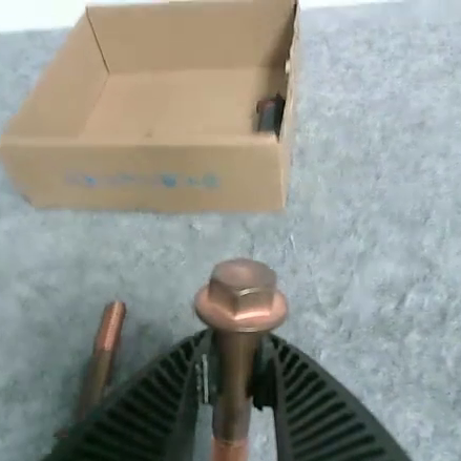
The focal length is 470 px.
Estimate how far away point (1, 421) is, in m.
0.205
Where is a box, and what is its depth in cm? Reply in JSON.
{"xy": [140, 118], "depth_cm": 33.0}
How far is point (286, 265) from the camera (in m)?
0.242
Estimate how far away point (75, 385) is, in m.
0.212
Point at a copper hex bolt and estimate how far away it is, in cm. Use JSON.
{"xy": [239, 304], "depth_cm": 10.8}
